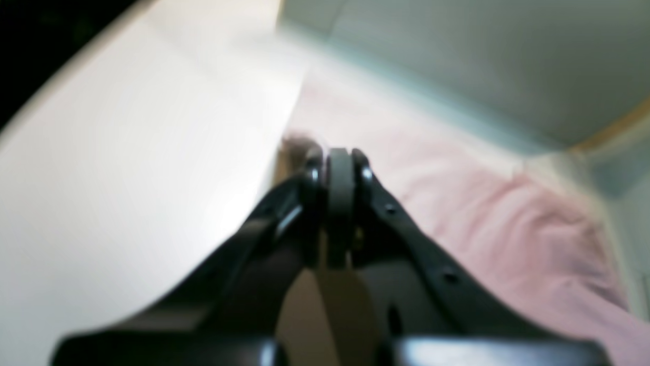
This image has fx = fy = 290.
estimated depth of the t-shirt near x=461, y=212: 45.6 cm
the point at x=508, y=156 depth (from camera): 59.7 cm
the point at x=470, y=147–the t-shirt near x=461, y=212 distance: 17.5 cm
closest to lens, the point at x=481, y=112 or the point at x=227, y=173: The point at x=227, y=173
the point at x=439, y=174 depth estimate: 48.8 cm
distance from camera to the point at x=470, y=147: 56.5 cm
